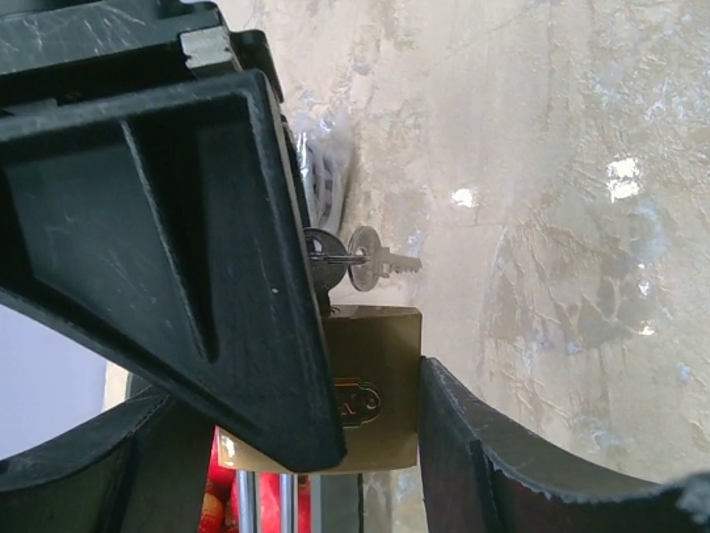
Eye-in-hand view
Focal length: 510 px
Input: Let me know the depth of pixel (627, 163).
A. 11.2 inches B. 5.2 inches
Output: A
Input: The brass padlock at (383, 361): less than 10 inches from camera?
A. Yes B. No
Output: A
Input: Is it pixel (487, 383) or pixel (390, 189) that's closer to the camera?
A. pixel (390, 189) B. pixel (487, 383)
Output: B
